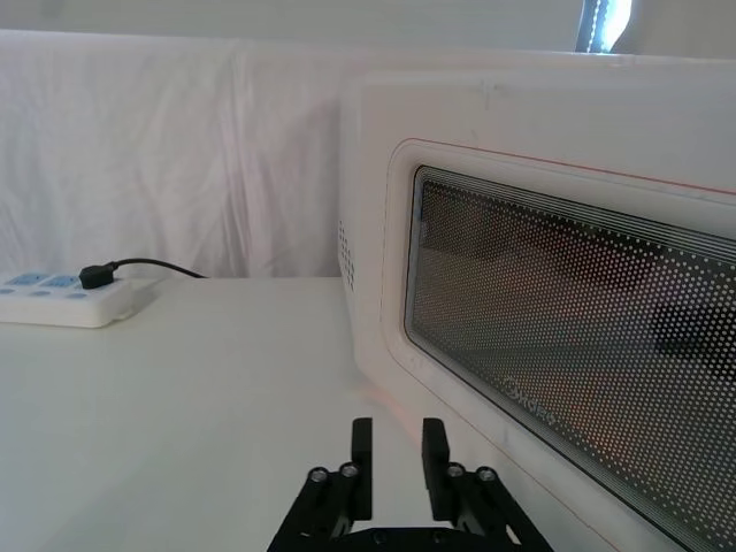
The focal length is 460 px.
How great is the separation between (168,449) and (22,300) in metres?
0.294

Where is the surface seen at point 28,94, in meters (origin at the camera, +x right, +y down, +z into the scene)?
(-0.437, -0.230, 0.575)

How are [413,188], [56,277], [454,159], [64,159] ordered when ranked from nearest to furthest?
[454,159] → [413,188] → [56,277] → [64,159]

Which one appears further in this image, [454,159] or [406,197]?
[406,197]

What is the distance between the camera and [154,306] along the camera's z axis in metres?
0.529

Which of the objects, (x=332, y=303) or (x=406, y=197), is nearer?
(x=406, y=197)

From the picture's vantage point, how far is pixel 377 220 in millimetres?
323

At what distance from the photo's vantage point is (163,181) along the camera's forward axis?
0.625 meters

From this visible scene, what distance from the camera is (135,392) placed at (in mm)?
375

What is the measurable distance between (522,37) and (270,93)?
509 mm

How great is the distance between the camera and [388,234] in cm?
31.5

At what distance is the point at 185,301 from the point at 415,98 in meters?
0.396

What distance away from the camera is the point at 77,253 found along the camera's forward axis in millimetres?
645

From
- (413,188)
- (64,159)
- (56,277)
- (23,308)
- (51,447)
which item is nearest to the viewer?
(413,188)

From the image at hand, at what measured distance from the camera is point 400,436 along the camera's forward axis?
0.334 metres

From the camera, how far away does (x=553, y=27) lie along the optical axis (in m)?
0.829

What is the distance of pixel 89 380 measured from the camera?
1.283ft

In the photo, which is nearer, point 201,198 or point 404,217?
point 404,217

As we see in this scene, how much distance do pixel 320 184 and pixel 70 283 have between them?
333 mm

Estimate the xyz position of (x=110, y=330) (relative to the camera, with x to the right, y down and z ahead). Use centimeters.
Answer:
(-27.3, 5.8, 47.3)

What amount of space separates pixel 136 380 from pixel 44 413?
2.67 inches

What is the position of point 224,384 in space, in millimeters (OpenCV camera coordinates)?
(-126, 94, 390)

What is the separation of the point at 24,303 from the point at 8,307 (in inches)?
0.83
